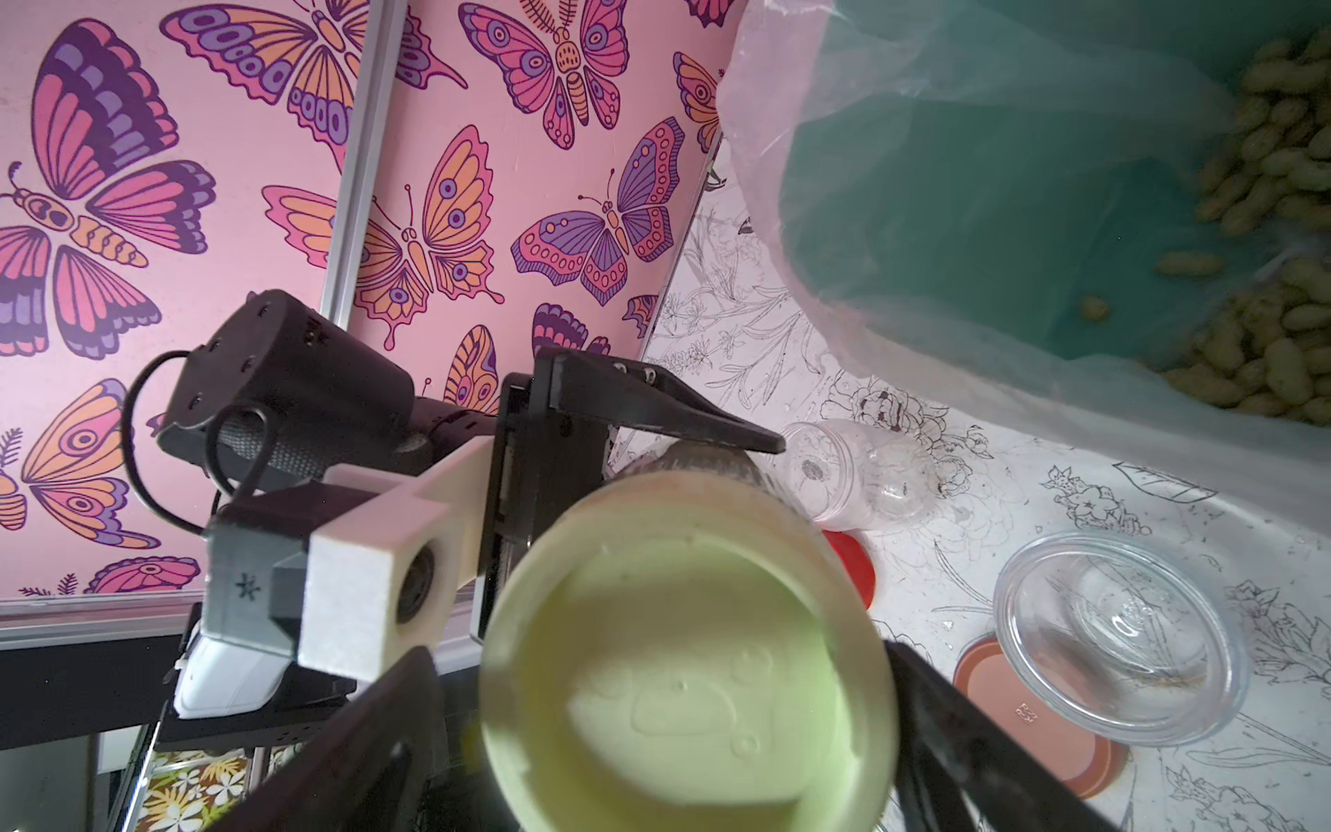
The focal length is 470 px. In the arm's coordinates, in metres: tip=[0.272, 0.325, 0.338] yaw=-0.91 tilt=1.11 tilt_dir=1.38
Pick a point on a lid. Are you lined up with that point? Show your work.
Lid: at (1079, 755)
Going straight down, the gripper lands at: (656, 675)
Error right in the image ≈ -0.016 m (measured parallel to the ground, though from here the point appears right of the landing spot)
Error up in the image ≈ -0.080 m
Image right, in the arm's axes = (cos(yaw), sin(yaw)) = (cos(-0.91), sin(-0.91)) = (0.614, -0.790)
Image up, in the arm's axes = (-sin(yaw), cos(yaw)) = (0.790, 0.614)
Move = error right × image right + error up × image up = -0.016 × (0.614, -0.790) + (-0.080) × (0.790, 0.614) = (-0.073, -0.036) m
Goal = tip + move = (0.272, 0.325) + (-0.073, -0.036) = (0.199, 0.289) m
Distance to move = √((-0.073)² + (-0.036)²) = 0.081 m
Lined up (within 0.02 m)? 0.081 ≥ 0.02, so no
